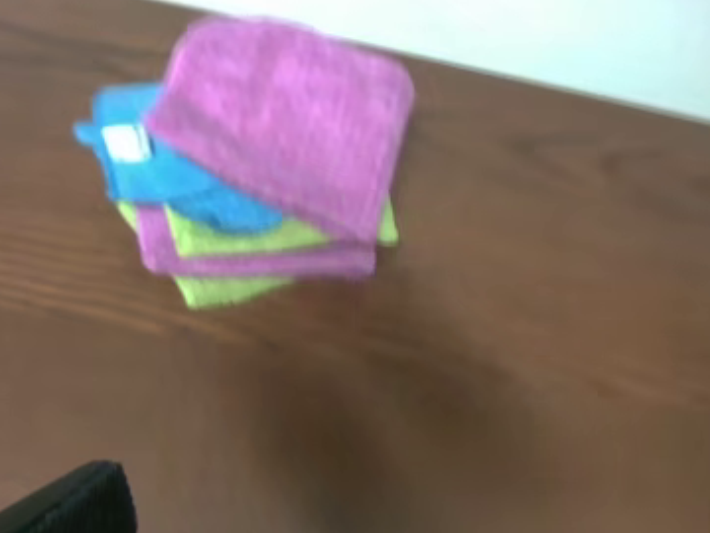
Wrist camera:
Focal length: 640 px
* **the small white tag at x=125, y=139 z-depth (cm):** 41.6
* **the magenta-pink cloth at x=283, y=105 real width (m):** 0.151
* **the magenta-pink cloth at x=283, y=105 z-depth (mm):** 410
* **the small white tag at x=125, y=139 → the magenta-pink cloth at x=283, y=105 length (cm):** 10.6
